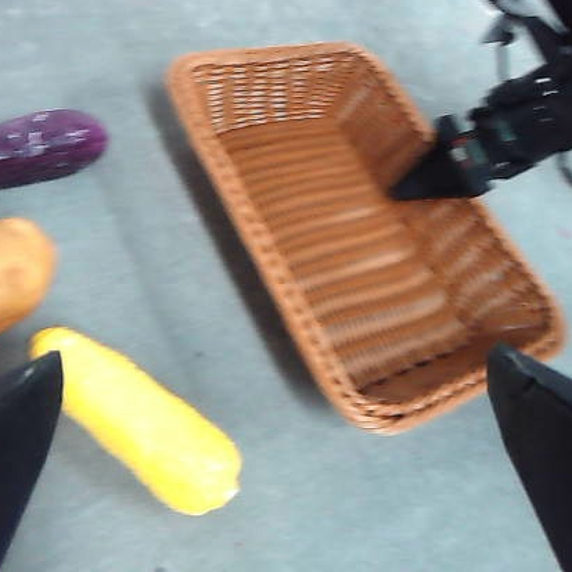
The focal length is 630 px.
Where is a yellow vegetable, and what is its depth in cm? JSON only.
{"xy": [182, 457], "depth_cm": 31.8}
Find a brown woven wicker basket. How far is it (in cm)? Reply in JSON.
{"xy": [395, 294], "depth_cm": 47.6}
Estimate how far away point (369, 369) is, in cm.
43.1
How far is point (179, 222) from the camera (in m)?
0.45
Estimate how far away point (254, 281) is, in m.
0.45
